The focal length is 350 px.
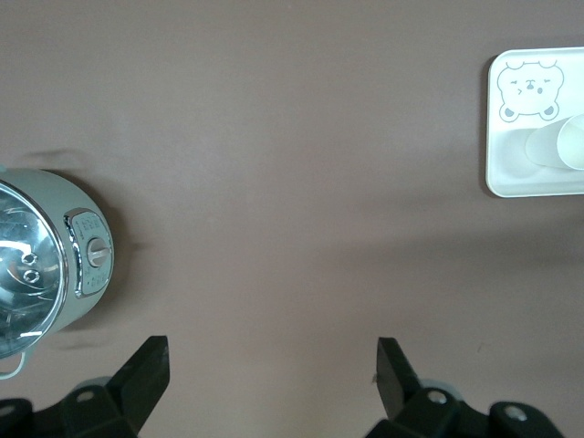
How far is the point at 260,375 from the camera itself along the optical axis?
0.600 m

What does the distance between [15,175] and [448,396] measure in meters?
0.558

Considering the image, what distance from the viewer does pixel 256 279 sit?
57.8cm

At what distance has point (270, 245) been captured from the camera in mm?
570

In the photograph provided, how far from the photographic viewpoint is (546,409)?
2.013ft

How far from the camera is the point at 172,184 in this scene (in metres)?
0.556

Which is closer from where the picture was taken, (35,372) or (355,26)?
(355,26)

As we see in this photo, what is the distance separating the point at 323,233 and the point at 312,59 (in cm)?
26.7

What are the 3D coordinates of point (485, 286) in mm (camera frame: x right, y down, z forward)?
(317, 105, 584)

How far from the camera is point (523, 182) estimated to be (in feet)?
1.834

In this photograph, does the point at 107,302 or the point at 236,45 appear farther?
the point at 107,302

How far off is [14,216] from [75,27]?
0.292 m

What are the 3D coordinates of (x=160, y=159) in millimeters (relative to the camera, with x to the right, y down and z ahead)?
(-210, -100, 550)

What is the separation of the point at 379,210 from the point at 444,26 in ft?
0.964

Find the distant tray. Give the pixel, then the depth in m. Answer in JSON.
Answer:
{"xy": [535, 179], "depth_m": 0.559}

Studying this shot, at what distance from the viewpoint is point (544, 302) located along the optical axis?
23.19 inches

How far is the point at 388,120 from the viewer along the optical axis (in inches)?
21.56
